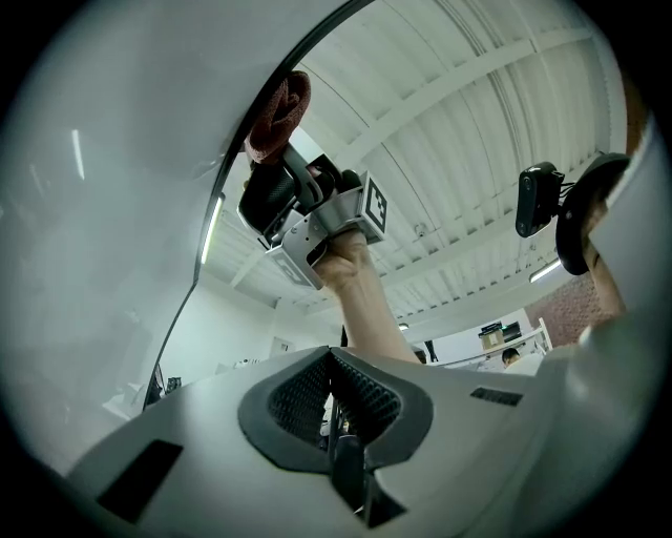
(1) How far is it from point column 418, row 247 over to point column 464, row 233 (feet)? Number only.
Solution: 1.8
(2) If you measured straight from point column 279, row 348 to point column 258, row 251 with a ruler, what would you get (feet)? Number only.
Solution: 5.6
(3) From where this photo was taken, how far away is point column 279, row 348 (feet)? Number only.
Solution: 8.0
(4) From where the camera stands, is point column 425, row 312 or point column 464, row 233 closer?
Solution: point column 464, row 233
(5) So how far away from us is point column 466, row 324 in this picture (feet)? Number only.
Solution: 8.7
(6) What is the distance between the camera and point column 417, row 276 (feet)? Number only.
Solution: 6.0
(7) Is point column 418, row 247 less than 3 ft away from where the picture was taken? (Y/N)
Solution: N
